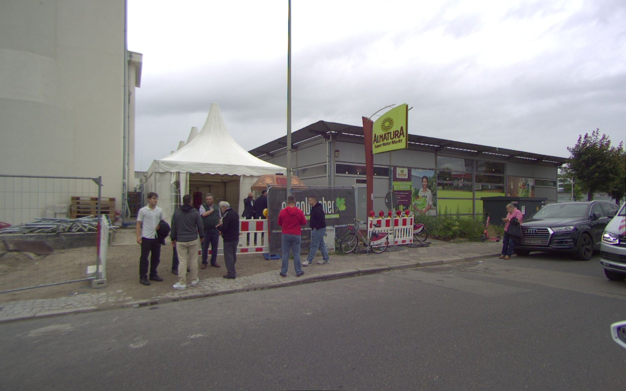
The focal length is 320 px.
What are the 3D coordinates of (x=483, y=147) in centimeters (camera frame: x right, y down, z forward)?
(1100, -317, 2105)

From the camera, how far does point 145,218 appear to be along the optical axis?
6.38m

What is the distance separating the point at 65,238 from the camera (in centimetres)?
899

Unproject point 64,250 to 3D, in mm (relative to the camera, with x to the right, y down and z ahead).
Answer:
(-6705, 1354, 8590)

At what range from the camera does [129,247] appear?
9.03 m

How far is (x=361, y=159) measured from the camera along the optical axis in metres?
17.0

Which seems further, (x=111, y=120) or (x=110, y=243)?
(x=111, y=120)

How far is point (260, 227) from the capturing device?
28.8ft

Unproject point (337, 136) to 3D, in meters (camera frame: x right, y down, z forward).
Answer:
(1.15, -3.00, 16.30)

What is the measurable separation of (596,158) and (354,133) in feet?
61.0

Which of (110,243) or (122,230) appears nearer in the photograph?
(110,243)

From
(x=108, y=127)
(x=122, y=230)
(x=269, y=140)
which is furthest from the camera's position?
(x=269, y=140)

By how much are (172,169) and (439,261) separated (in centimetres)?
902

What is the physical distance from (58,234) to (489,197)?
20330mm

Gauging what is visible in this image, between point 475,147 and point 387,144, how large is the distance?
36.7 feet

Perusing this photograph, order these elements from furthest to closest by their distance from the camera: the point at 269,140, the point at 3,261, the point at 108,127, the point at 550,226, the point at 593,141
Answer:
the point at 593,141 > the point at 269,140 > the point at 108,127 > the point at 550,226 > the point at 3,261

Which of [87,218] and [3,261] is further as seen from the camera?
[87,218]

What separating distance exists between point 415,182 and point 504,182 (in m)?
9.29

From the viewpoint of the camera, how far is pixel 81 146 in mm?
11483

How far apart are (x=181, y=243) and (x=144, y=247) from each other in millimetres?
741

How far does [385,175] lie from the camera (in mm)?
17821

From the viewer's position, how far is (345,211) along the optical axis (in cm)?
1065

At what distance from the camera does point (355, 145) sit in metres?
16.8
